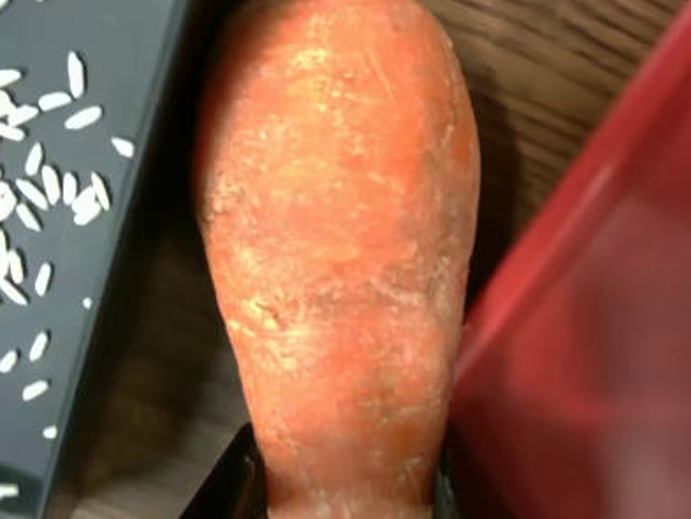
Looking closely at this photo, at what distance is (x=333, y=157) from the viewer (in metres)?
0.07

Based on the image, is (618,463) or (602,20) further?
(618,463)

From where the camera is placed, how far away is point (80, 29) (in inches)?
3.62

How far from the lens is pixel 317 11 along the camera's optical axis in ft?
0.23

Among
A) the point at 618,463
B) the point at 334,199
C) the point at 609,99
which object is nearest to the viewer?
the point at 334,199

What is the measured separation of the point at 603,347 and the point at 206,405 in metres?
0.08

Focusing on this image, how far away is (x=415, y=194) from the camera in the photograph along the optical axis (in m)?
0.07

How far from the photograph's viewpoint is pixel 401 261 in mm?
73

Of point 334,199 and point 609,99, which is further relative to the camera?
point 609,99

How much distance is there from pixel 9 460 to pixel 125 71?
97mm

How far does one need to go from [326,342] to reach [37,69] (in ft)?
0.22

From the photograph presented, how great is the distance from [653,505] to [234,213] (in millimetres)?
114

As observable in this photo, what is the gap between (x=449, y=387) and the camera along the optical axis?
8.3 centimetres

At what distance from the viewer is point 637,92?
90 millimetres

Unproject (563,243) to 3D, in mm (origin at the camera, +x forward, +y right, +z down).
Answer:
(101, 39, -3)

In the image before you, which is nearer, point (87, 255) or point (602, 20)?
point (602, 20)

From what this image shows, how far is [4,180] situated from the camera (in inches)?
4.09

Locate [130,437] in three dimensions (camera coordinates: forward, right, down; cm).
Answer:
(12.9, -4.8, 4.0)

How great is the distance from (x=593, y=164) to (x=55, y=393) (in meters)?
0.12

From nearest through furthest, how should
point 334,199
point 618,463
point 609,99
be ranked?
1. point 334,199
2. point 609,99
3. point 618,463

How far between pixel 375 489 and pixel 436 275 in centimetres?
3.1

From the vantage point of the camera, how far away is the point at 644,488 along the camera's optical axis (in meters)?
0.12

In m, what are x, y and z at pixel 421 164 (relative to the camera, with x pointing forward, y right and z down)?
(0.071, 0.009, -0.012)
